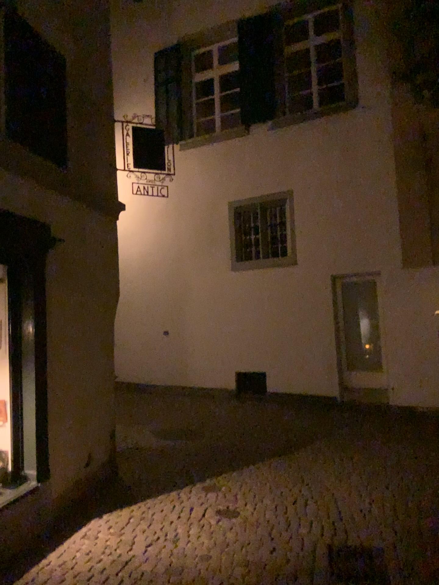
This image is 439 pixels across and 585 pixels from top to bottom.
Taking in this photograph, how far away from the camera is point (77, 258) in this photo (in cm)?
459

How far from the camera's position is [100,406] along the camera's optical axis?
492 centimetres

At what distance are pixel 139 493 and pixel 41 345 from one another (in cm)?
173

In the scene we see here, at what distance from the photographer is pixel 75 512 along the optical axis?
4.09 m

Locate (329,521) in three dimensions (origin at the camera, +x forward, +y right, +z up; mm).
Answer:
(3900, 890, -1889)

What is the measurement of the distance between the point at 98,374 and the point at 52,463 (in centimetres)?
112

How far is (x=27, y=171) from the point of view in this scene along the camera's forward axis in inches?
151

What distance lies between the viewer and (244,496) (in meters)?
4.39

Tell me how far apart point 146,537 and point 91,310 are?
2.14m

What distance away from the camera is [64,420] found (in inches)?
165

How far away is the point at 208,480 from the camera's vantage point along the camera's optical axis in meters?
4.77

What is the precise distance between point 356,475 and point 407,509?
2.44 ft

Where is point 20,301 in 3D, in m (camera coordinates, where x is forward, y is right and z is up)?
(3.81, -1.56, -0.12)

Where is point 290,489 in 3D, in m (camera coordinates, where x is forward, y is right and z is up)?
(4.51, 0.67, -1.89)

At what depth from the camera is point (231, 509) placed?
13.5 ft

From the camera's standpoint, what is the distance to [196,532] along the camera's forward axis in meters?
3.72
